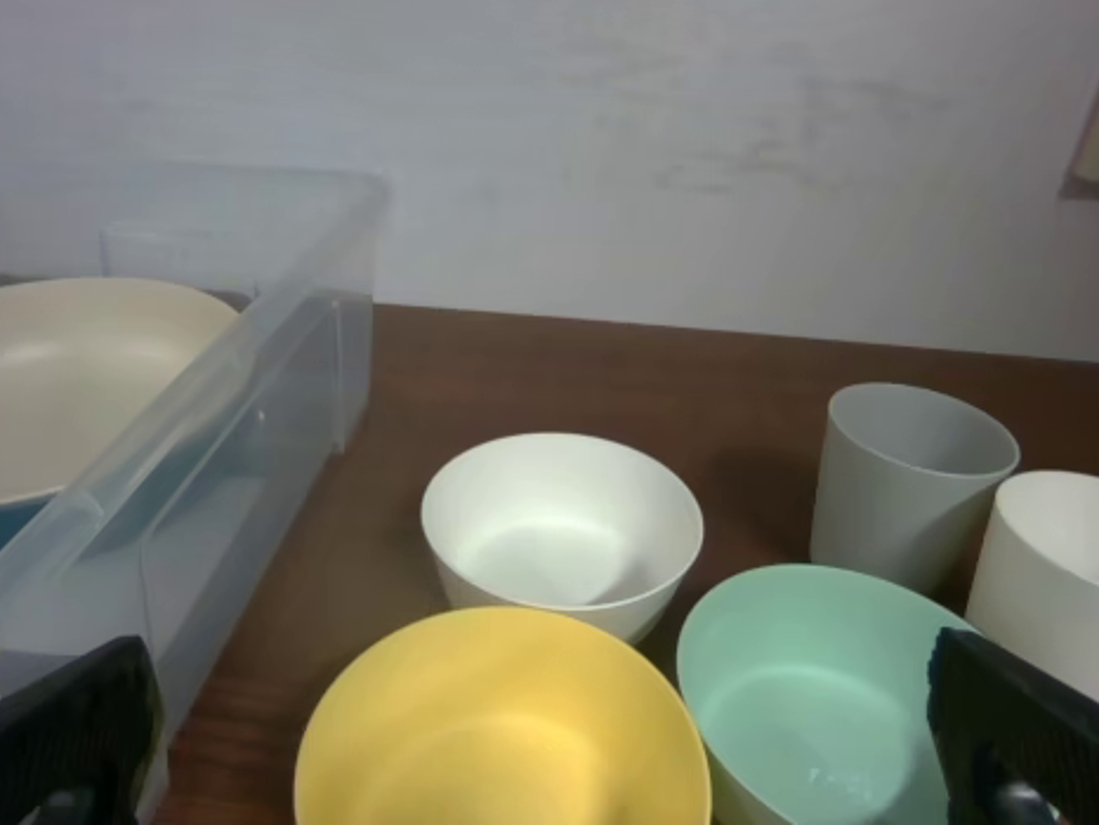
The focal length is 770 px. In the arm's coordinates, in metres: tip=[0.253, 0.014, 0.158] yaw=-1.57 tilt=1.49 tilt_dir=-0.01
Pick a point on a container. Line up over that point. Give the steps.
Container: pixel (137, 562)
Where the gripper would land: below the image
Gap right in the image ≈ -0.107 m
Gap up in the image ≈ 0.099 m
Image right, in the arm's axes = (cos(yaw), sin(yaw)) = (cos(-1.57), sin(-1.57)) = (0.001, -1.000)
Image up, in the arm's axes = (-sin(yaw), cos(yaw)) = (1.000, 0.001)
Move = gap right × image right + gap up × image up = -0.107 × (0.001, -1.000) + 0.099 × (1.000, 0.001) = (0.099, 0.107) m
Goal = tip + move = (0.253, 0.014) + (0.099, 0.107) = (0.352, 0.121) m
Length of the move = √(0.099² + 0.107²) = 0.146 m
Lined up before the move (within 0.02 m)? 0.146 ≥ 0.02, so no
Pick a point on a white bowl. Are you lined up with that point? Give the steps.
White bowl: pixel (562, 519)
Where the gripper would land: below the image
Gap right in the image ≈ 0.025 m
Gap up in the image ≈ 0.237 m
Image right, in the arm's axes = (cos(yaw), sin(yaw)) = (cos(-1.57), sin(-1.57)) = (0.001, -1.000)
Image up, in the arm's axes = (-sin(yaw), cos(yaw)) = (1.000, 0.001)
Move = gap right × image right + gap up × image up = 0.025 × (0.001, -1.000) + 0.237 × (1.000, 0.001) = (0.237, -0.025) m
Goal = tip + move = (0.253, 0.014) + (0.237, -0.025) = (0.490, -0.011) m
Length of the move = √(0.237² + (-0.025)²) = 0.238 m
Lined up (within 0.02 m)? 0.238 ≥ 0.02, so no
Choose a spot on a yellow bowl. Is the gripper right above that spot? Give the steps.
Yellow bowl: pixel (498, 720)
Where the gripper would land: below the image
Gap right in the image ≈ -0.002 m
Gap up in the image ≈ 0.121 m
Image right, in the arm's axes = (cos(yaw), sin(yaw)) = (cos(-1.57), sin(-1.57)) = (0.001, -1.000)
Image up, in the arm's axes = (-sin(yaw), cos(yaw)) = (1.000, 0.001)
Move = gap right × image right + gap up × image up = -0.002 × (0.001, -1.000) + 0.121 × (1.000, 0.001) = (0.121, 0.002) m
Goal = tip + move = (0.253, 0.014) + (0.121, 0.002) = (0.374, 0.016) m
Length of the move = √(0.121² + 0.002²) = 0.121 m
Lined up (within 0.02 m)? 0.121 ≥ 0.02, so no
